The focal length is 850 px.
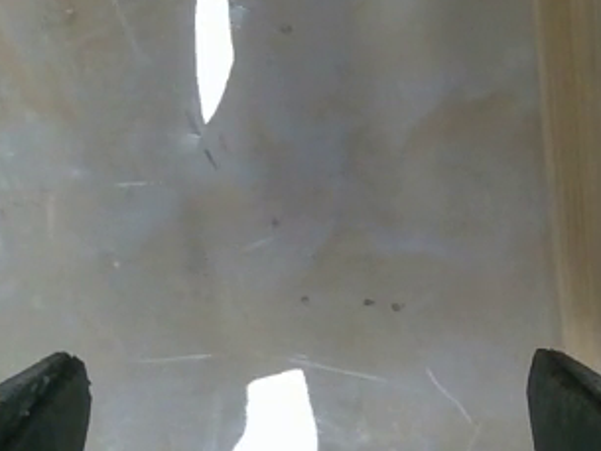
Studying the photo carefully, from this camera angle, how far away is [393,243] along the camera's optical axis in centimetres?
16.4

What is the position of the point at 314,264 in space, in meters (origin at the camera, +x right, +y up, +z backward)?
(0.003, -0.008, -0.168)

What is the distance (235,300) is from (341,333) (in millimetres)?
23

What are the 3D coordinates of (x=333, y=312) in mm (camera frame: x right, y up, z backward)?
(7, -18, -172)

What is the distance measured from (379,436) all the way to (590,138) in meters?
0.08

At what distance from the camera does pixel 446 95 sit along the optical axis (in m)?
0.15

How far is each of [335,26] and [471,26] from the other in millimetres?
23

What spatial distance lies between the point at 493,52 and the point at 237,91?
0.04m

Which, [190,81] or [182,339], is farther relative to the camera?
[182,339]

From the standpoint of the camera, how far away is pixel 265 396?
184 mm

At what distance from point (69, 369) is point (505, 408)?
0.302ft

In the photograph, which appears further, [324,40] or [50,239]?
[50,239]

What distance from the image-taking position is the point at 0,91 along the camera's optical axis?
0.517 ft

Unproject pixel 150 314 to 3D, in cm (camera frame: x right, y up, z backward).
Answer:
(-3.1, -1.8, -17.7)

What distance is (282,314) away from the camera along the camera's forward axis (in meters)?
0.17

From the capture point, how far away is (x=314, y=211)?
16.2 centimetres

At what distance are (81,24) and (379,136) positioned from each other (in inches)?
2.19

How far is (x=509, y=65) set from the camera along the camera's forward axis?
145 mm

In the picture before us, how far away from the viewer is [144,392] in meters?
0.19

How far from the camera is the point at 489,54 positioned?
14.5cm
